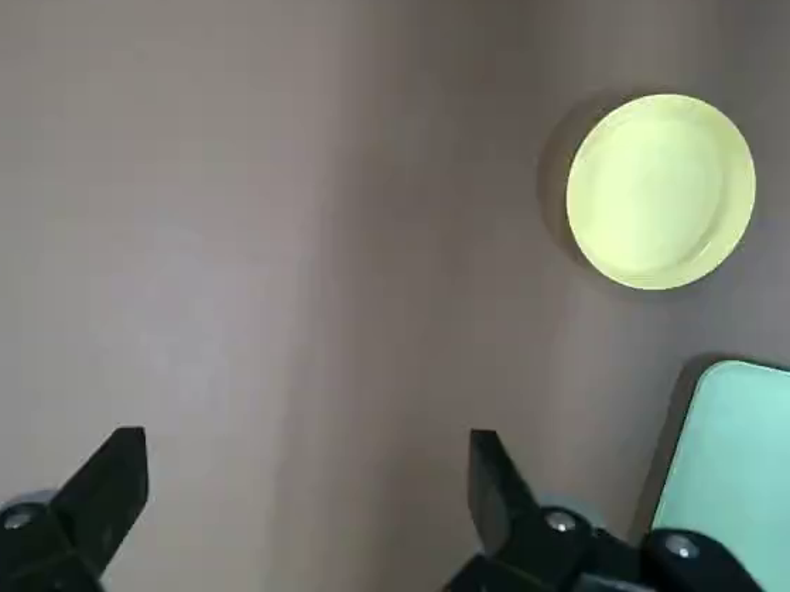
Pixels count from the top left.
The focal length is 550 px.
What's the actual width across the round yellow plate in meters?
Around 0.183 m.
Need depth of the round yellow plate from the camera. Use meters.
Around 0.532 m.
